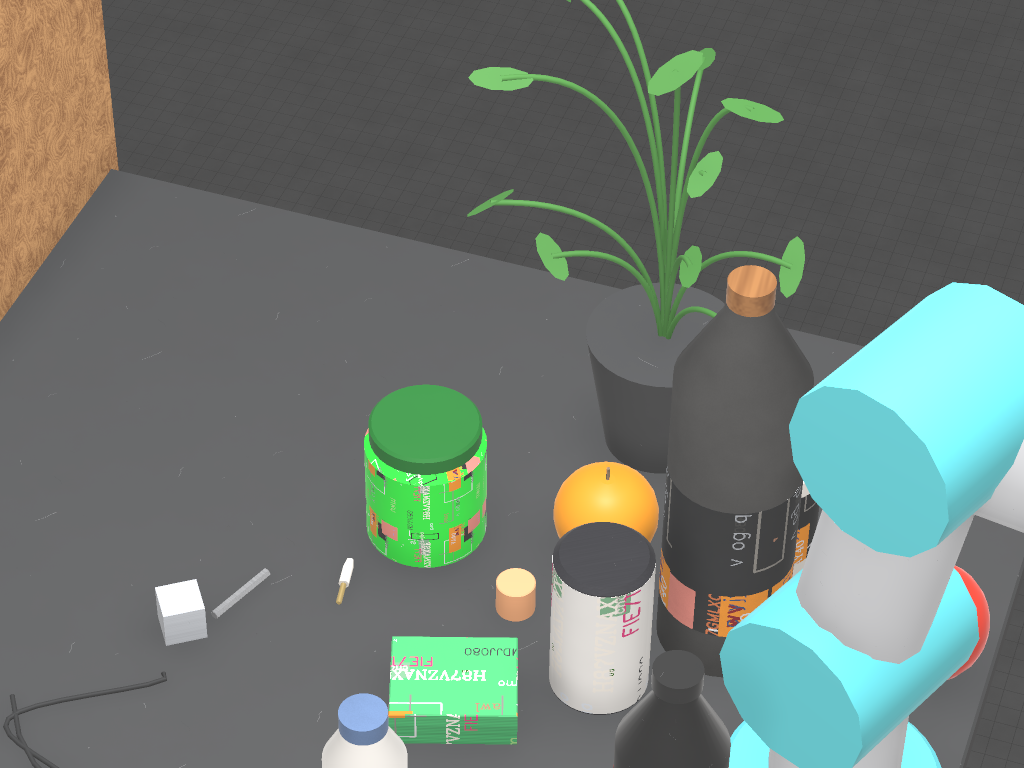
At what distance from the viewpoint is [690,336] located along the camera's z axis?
2.042m

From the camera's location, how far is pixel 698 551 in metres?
1.869

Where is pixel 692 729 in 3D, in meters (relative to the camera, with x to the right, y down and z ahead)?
(0.104, 0.199, 1.676)

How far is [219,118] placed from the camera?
339.2 cm

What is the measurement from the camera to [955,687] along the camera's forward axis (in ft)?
6.355

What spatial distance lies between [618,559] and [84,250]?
60.9 cm

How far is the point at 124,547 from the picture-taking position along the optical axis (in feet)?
6.637

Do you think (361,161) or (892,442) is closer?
(892,442)

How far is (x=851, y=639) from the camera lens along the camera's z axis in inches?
66.39

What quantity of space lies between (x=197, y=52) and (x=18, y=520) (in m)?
1.527

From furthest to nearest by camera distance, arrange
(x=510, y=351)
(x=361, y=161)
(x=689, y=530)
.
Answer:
(x=361, y=161) > (x=510, y=351) > (x=689, y=530)

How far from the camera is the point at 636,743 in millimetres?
1688

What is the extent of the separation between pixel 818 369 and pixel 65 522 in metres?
0.567

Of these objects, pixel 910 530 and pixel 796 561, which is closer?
pixel 910 530

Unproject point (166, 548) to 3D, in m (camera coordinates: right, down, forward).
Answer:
(-0.240, 0.114, 2.023)

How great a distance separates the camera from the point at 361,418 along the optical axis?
2121 mm

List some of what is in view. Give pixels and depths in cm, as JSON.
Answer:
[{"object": "box", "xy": [454, 690], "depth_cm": 189.1}]

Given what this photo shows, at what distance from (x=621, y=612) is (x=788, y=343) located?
8.10 inches
